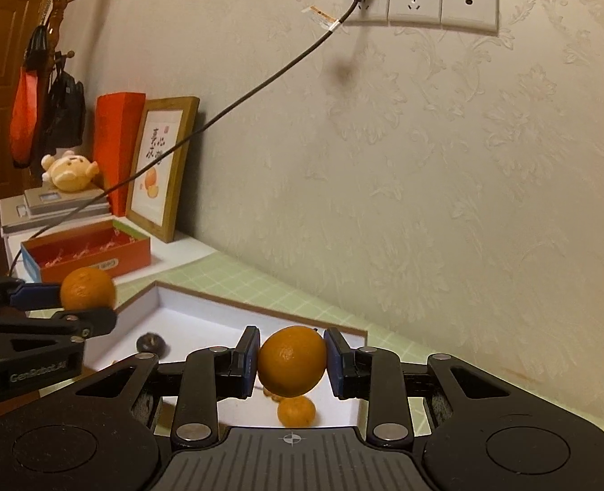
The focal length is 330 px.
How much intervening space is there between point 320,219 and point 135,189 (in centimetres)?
56.4

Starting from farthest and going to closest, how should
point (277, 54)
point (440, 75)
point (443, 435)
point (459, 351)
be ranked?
point (277, 54) → point (459, 351) → point (440, 75) → point (443, 435)

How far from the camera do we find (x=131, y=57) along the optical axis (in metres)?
0.914

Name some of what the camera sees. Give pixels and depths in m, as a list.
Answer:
- small orange fruit (296, 411): 0.309 m
- dark fruit (151, 342): 0.382 m

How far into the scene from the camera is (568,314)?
0.367 metres

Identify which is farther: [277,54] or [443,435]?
[277,54]

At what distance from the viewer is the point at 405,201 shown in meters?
0.500

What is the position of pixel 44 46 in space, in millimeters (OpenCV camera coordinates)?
(-938, -748, 797)

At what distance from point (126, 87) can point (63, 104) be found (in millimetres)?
334

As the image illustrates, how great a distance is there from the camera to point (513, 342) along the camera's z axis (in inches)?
16.76

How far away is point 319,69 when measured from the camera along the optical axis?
534mm

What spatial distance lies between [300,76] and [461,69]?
0.288 metres

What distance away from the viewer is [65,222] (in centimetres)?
77.4

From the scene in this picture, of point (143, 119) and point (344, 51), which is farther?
point (143, 119)

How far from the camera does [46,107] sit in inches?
38.94

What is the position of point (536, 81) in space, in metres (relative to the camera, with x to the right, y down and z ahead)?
(0.322, -0.226, 0.337)

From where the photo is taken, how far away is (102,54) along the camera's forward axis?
106.3cm

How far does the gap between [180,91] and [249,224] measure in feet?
1.369
